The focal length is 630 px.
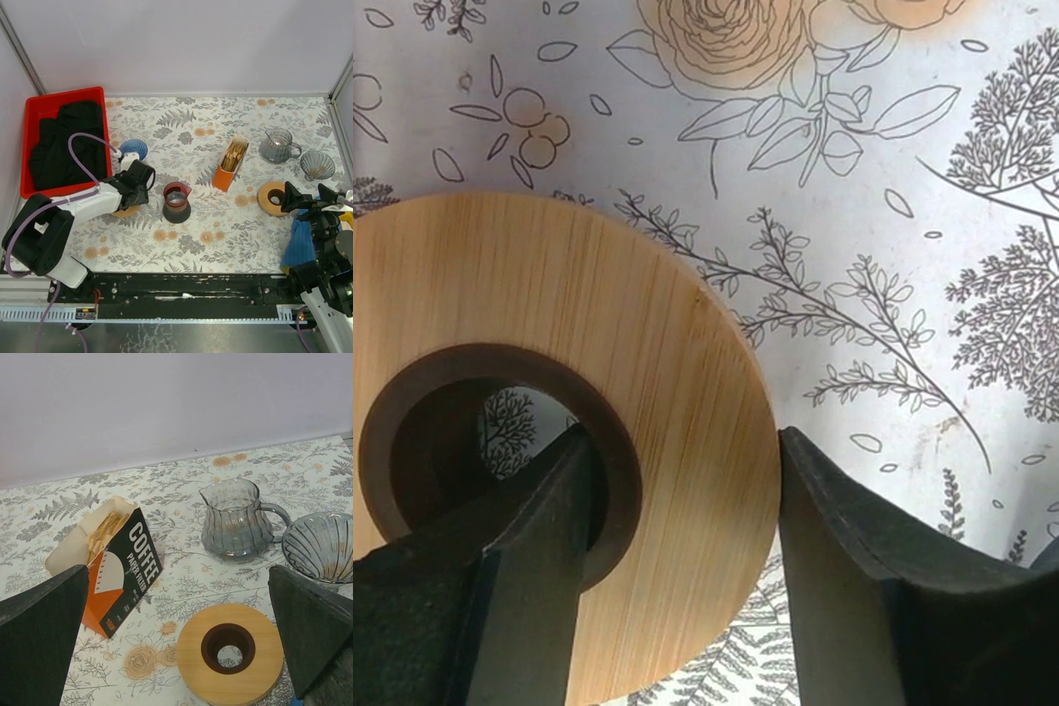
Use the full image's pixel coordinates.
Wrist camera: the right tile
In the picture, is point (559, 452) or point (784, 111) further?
point (784, 111)

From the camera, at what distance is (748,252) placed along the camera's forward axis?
15.1cm

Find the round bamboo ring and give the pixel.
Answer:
(497,280)

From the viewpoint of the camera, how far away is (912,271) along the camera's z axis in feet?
0.499

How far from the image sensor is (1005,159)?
0.481 feet

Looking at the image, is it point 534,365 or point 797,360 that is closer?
point 534,365

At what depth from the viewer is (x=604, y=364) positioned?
125 mm

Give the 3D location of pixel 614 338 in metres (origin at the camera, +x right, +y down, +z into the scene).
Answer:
(-0.018, -0.003, 0.123)

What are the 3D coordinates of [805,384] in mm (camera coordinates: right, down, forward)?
(25, 8, 158)

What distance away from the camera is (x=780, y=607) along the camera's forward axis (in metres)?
0.172

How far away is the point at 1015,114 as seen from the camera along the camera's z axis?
0.474 feet

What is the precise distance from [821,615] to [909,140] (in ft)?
0.347

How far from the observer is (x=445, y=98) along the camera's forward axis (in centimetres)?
14.3

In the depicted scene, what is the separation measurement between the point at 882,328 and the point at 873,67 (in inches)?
2.34

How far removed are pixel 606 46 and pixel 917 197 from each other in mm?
79

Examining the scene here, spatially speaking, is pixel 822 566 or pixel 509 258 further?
pixel 509 258

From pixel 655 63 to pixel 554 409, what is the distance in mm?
85

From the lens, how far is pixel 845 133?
145 mm
